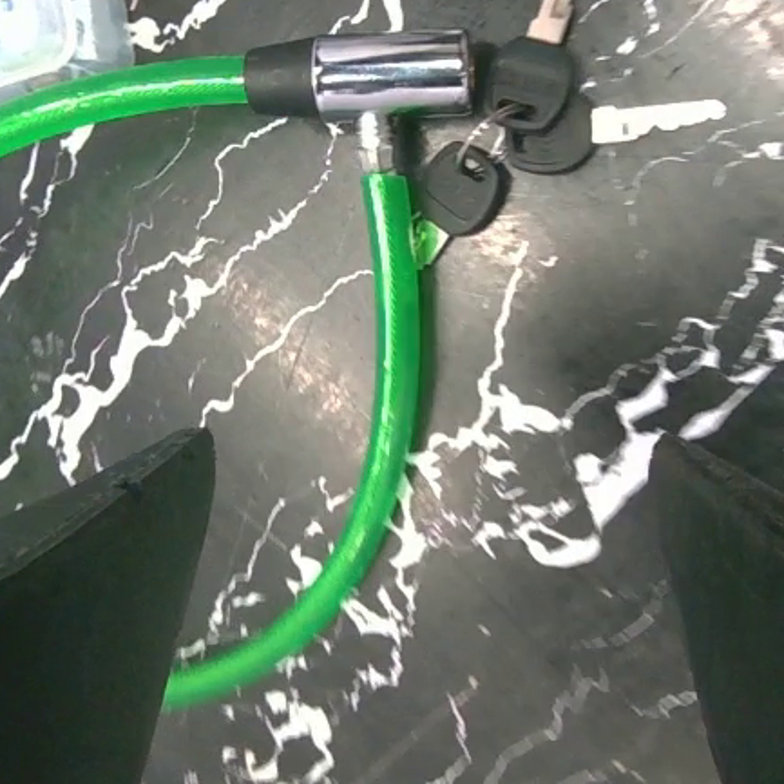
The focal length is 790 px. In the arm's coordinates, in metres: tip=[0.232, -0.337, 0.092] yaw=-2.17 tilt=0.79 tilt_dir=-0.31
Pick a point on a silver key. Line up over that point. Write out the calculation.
Silver key: at (547, 28)
Going straight down, the gripper lands at: (506, 386)
Offset right in the picture ≈ 0.011 m
Offset up in the picture ≈ 0.094 m
Picture right, in the arm's axes = (cos(yaw), sin(yaw)) = (cos(-2.17), sin(-2.17)) = (-0.564, -0.826)
Picture up, in the arm's axes = (-sin(yaw), cos(yaw)) = (0.826, -0.564)
Move = offset right × picture right + offset up × picture up = 0.011 × (-0.564, -0.826) + 0.094 × (0.826, -0.564) = (0.071, -0.062) m
New position = tip + move = (0.232, -0.337) + (0.071, -0.062) = (0.303, -0.399) m
Length of the move = √(0.071² + (-0.062)²) = 0.094 m
Lined up before moving (within 0.02 m)? 0.094 ≥ 0.02, so no
